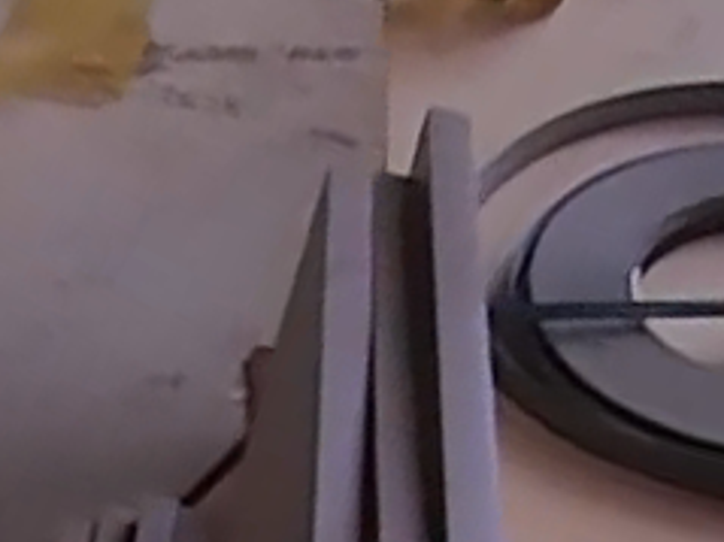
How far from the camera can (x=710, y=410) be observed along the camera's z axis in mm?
793

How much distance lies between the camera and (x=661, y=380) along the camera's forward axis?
0.808 metres

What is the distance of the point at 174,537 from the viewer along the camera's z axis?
87.0 cm

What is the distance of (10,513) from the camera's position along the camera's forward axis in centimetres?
210.0

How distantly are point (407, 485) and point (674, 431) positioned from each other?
0.264 m

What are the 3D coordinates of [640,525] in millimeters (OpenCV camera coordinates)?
(121, 110, 760)

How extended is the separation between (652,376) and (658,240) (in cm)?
14.6

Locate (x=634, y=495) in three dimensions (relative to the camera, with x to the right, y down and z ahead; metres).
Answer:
(0.120, 0.099, 0.774)

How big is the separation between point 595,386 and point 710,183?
0.658ft

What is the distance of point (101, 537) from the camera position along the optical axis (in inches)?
36.36

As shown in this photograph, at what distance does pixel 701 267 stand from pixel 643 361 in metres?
0.102

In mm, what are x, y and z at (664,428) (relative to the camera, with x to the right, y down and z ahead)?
(136, 71, 791)

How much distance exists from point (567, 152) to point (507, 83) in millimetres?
227

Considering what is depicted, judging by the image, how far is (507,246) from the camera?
0.880 metres

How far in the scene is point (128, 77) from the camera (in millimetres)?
2765

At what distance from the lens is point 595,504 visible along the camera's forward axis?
2.509 ft

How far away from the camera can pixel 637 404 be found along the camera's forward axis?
0.799 meters
